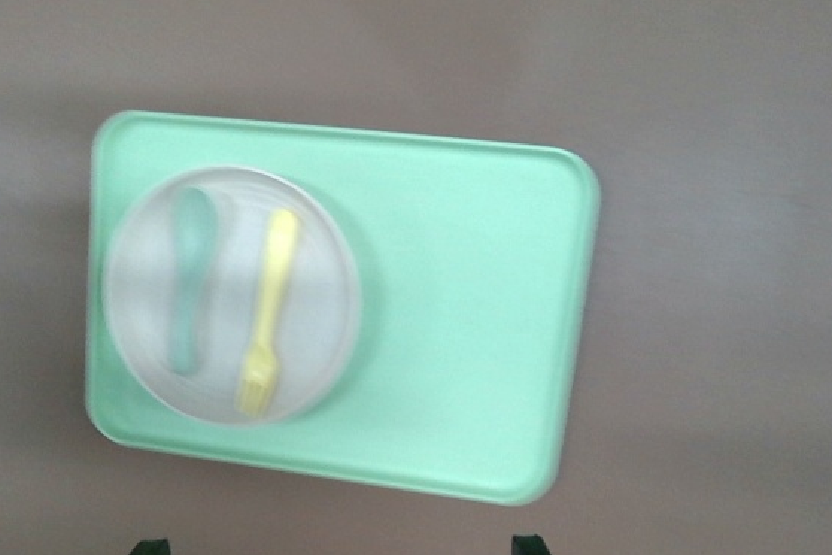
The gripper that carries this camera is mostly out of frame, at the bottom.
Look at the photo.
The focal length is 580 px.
What's the distance from the claw tips to the tray @ (468, 233)? In millimetres, please. Just the number.
302
How far does the fork @ (260, 367) sit to either side of the jaws? In millimetres, please. Just the number. Use signs: + is right.
-81
how much further does the gripper need to advance to be level with the fork @ (260, 367)
In millimetres, please. Just the number.
290
